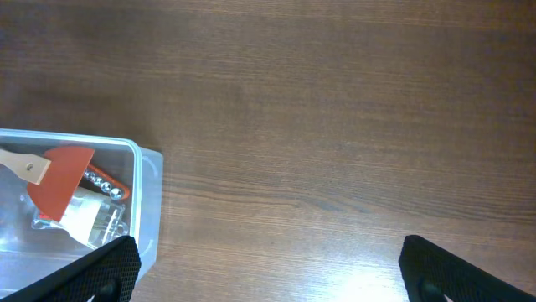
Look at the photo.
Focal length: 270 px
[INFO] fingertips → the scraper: 38.1 centimeters
